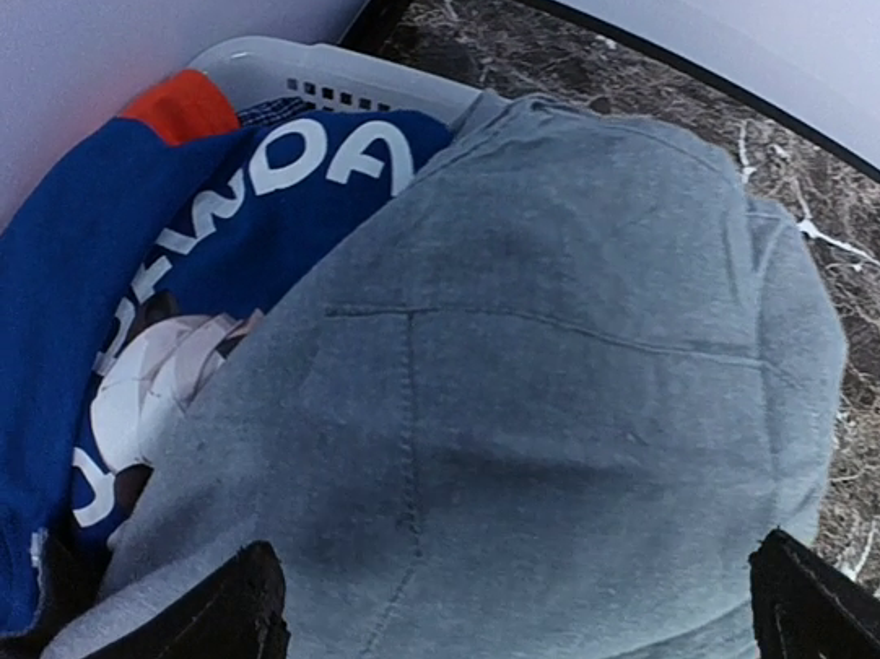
Where, right or left, would the basket at column 254, row 70 be in a left-right mirrored copy of the picture? Answer: Right
If you had to point to where the basket at column 254, row 70 is, would you point left or right of centre? Answer: Left
